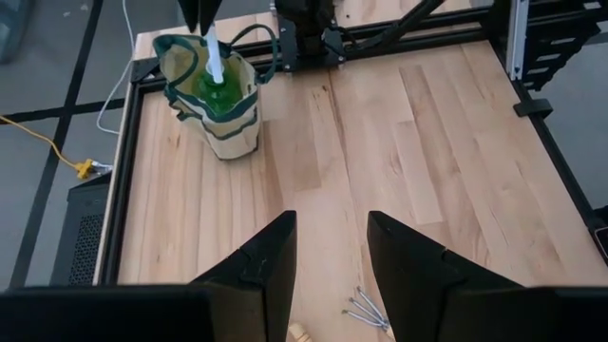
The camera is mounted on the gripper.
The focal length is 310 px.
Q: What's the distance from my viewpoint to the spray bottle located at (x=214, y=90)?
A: Looks like 47.1 cm.
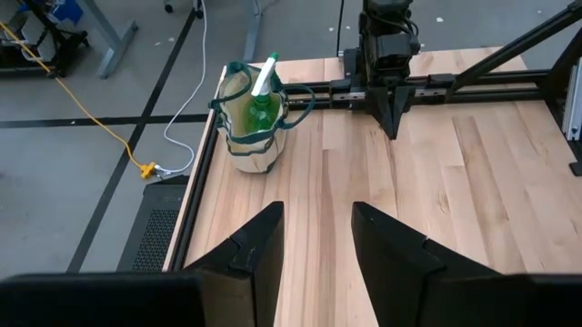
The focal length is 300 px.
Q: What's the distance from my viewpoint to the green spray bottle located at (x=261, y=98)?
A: Looks like 57.5 cm.
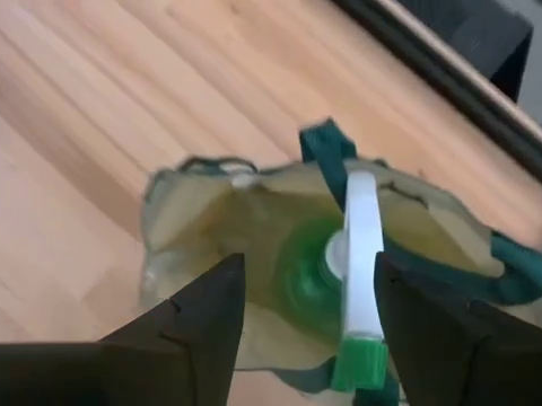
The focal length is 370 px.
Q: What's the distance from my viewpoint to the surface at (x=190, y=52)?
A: Looks like 32.7 cm.
